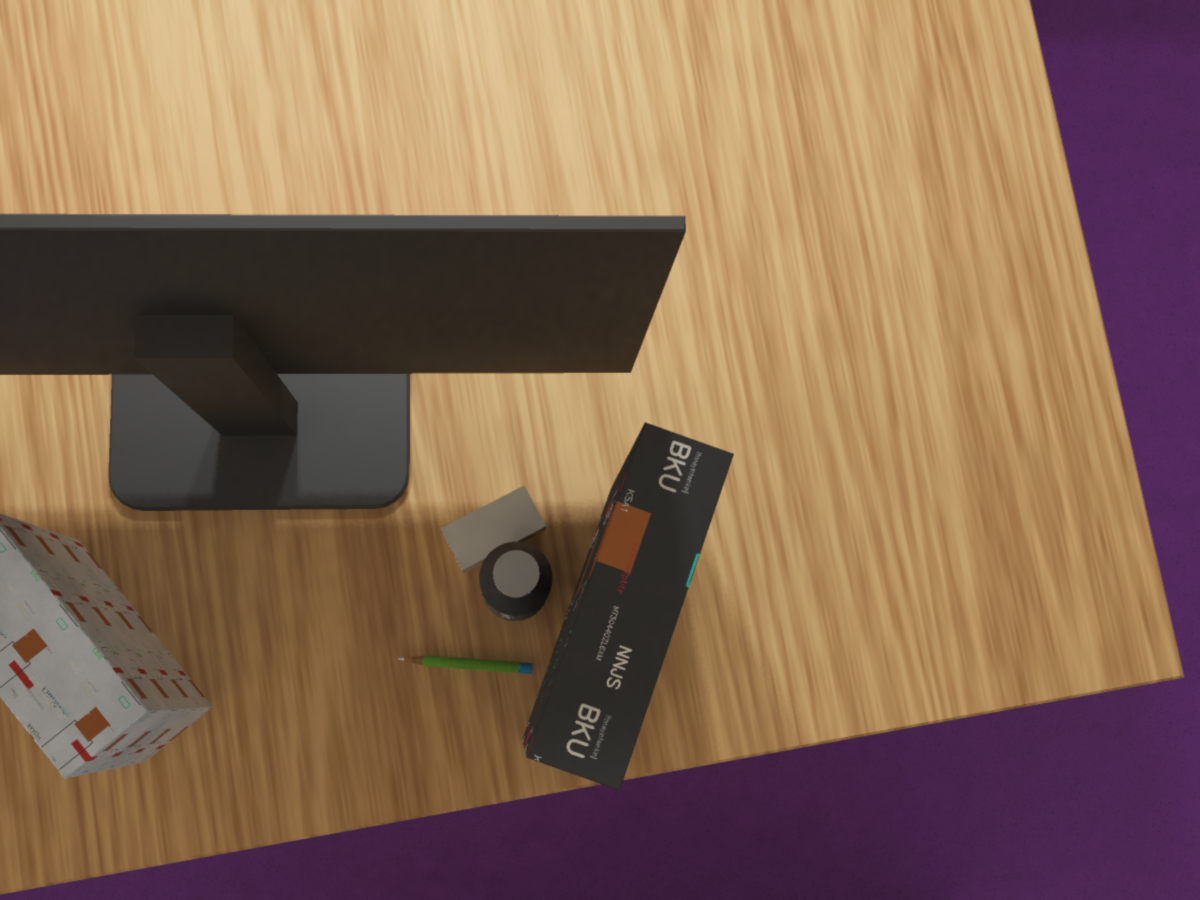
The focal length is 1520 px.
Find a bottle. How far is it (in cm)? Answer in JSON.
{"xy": [515, 580], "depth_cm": 99.0}
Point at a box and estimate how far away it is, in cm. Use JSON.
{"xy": [626, 606], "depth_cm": 84.2}
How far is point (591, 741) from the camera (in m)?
0.83
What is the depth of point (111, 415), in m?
1.13
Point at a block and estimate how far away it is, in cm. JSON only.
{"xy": [493, 527], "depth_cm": 110.7}
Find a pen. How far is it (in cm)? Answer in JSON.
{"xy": [471, 664], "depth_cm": 111.4}
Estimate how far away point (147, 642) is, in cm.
106.4
